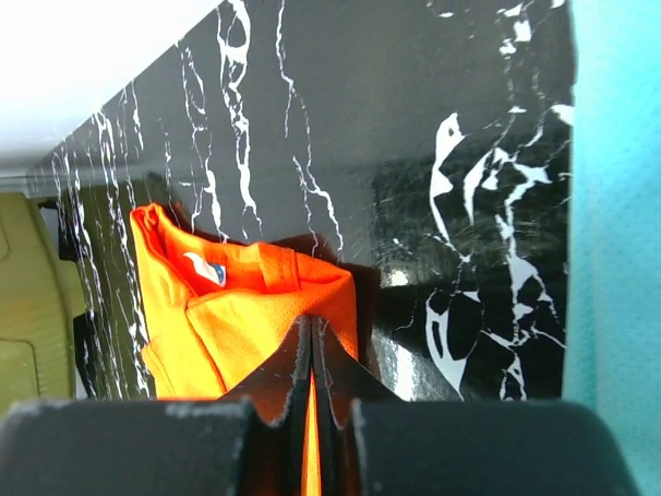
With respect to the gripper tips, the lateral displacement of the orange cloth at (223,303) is 3.9 centimetres left.
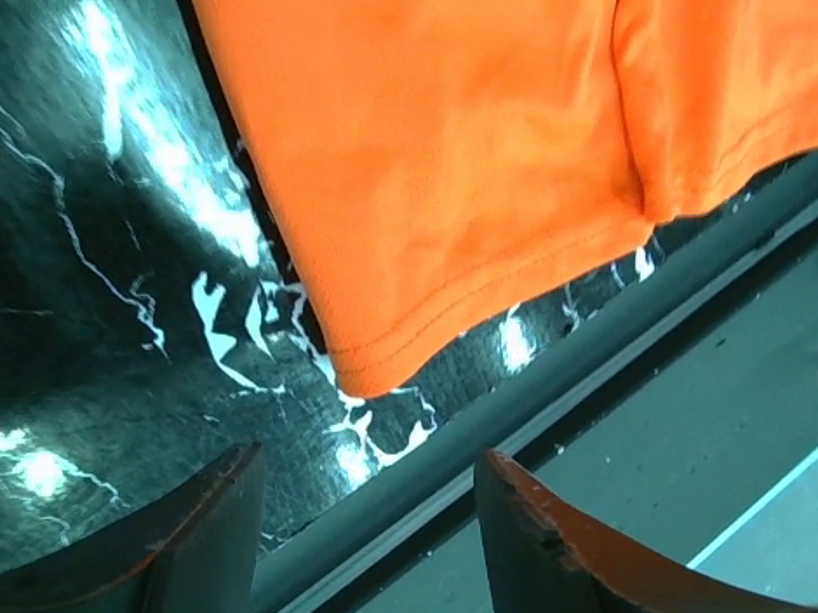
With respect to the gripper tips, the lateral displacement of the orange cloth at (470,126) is 2.5 centimetres right.
